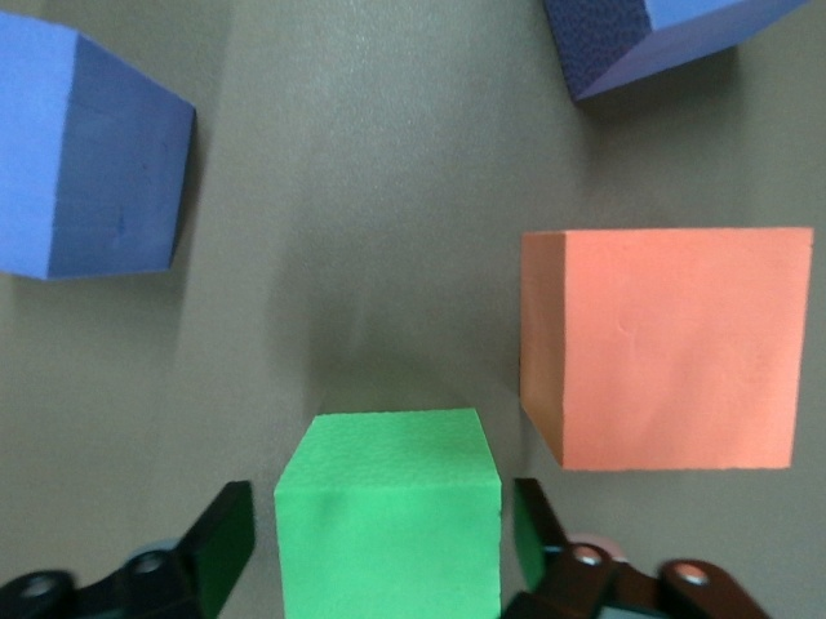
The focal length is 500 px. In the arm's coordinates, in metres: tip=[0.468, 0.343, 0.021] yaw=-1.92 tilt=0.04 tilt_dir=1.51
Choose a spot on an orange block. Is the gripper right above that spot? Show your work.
Orange block: at (665, 350)
Going straight down, the gripper lands at: (382, 493)
Gap right in the picture ≈ 0.075 m
Gap up in the picture ≈ 0.054 m
Picture right, in the arm's axes = (cos(yaw), sin(yaw)) = (cos(-1.92), sin(-1.92)) = (-0.342, -0.940)
Picture up, in the arm's axes = (-sin(yaw), cos(yaw)) = (0.940, -0.342)
Move = gap right * picture right + gap up * picture up = 0.075 * (-0.342, -0.940) + 0.054 * (0.940, -0.342) = (0.025, -0.089) m
Goal = tip + move = (0.468, 0.343) + (0.025, -0.089) = (0.493, 0.254) m
Length of the move = sqrt(0.025^2 + (-0.089)^2) = 0.092 m
Lined up (within 0.02 m)? 0.092 >= 0.02, so no
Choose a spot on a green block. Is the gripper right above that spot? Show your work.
Green block: at (389, 517)
Going straight down, the gripper lands at: (382, 493)
Gap right in the picture ≈ 0.006 m
Gap up in the picture ≈ 0.011 m, after correcting for the viewing angle (in raw pixels, the point is below the landing spot)
Picture right, in the arm's axes = (cos(yaw), sin(yaw)) = (cos(-1.92), sin(-1.92)) = (-0.342, -0.940)
Picture up, in the arm's axes = (-sin(yaw), cos(yaw)) = (0.940, -0.342)
Move = gap right * picture right + gap up * picture up = 0.006 * (-0.342, -0.940) + 0.011 * (0.940, -0.342) = (0.008, -0.009) m
Goal = tip + move = (0.468, 0.343) + (0.008, -0.009) = (0.476, 0.334) m
Length of the move = sqrt(0.008^2 + (-0.009)^2) = 0.012 m
Lined up (within 0.02 m)? 0.012 < 0.02, so yes
